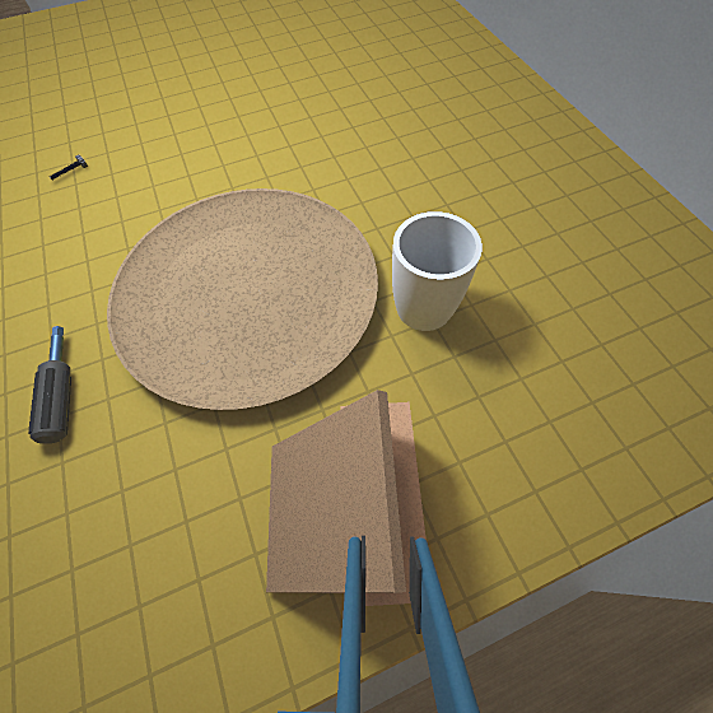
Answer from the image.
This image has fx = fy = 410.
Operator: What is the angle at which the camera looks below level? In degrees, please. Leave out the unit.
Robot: 63
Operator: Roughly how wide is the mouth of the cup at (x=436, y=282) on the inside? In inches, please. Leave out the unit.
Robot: 2.3
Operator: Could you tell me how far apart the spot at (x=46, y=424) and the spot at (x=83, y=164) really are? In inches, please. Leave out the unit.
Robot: 13.3
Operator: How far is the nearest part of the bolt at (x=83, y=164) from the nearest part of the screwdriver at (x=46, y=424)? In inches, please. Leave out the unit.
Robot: 8.7
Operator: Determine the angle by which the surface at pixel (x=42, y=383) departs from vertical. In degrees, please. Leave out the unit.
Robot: 84
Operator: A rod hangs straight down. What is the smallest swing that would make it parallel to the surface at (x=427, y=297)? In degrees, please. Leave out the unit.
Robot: 2
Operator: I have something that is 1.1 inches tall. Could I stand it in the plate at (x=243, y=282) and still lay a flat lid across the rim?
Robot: No.
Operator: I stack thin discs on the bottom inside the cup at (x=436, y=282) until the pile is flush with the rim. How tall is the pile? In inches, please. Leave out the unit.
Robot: 3.1
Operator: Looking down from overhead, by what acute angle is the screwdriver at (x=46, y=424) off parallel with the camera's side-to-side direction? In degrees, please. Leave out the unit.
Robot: 76
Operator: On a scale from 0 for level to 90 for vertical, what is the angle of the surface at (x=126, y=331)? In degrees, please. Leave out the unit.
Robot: 29
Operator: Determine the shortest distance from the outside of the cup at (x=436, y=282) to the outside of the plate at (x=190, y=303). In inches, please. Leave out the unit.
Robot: 0.6
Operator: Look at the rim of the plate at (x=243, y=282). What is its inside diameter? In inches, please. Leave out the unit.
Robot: 9.7
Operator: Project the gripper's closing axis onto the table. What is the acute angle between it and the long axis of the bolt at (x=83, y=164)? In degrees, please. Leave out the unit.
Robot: 46
